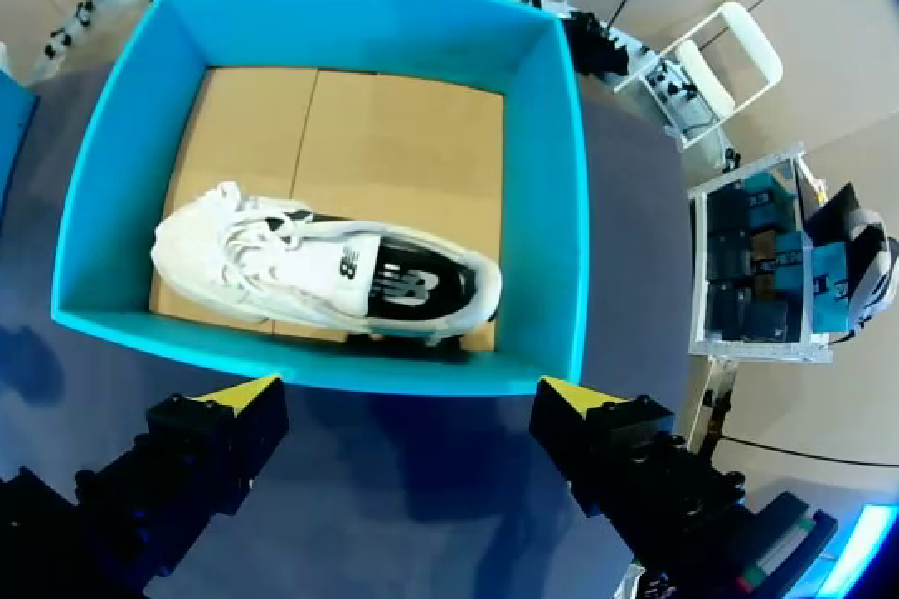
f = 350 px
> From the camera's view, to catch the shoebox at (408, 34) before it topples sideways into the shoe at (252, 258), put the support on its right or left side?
left
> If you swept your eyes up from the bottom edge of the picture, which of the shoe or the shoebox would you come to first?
the shoe
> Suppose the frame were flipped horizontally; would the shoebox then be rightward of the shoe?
no
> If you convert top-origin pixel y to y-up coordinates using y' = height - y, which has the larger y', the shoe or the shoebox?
the shoebox
